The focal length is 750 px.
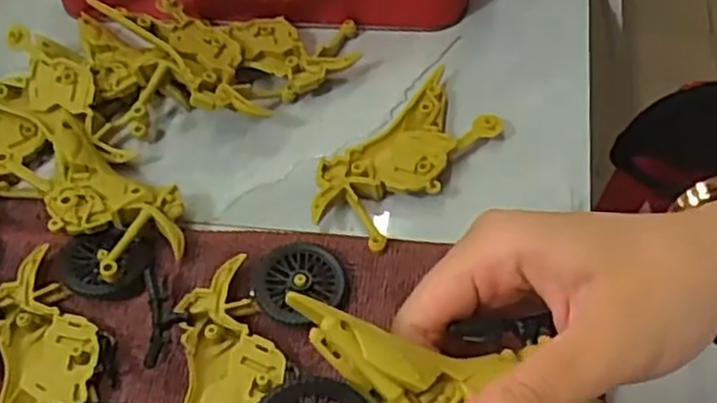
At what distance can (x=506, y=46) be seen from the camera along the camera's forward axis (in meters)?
0.399

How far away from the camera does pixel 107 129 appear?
36.8 cm

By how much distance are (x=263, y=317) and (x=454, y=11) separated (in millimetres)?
197

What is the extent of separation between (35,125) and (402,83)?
184mm

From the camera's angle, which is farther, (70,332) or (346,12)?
(346,12)

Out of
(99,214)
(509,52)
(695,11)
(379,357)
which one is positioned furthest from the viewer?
(695,11)

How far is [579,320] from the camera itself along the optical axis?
0.689ft

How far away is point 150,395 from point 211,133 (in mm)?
136

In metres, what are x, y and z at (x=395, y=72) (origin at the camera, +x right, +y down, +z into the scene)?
(0.020, -0.068, 0.397)

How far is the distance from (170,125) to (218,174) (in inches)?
1.68

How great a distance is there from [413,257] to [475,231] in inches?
3.75

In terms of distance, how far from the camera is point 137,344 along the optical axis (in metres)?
0.312

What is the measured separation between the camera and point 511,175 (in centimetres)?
35.2

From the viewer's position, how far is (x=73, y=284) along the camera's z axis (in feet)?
1.039

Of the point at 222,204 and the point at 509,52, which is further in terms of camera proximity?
the point at 509,52

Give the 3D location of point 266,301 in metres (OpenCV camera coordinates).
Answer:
(-0.037, 0.041, 0.307)

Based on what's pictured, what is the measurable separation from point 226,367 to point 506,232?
0.132 metres

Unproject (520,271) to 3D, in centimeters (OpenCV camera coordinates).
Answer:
(4.8, 2.1, 22.0)

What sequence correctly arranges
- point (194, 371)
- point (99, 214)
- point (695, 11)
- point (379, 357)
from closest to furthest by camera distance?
point (379, 357), point (194, 371), point (99, 214), point (695, 11)

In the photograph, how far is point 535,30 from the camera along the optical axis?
40.5cm

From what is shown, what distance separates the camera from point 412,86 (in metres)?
0.384

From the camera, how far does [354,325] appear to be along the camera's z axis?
0.692ft
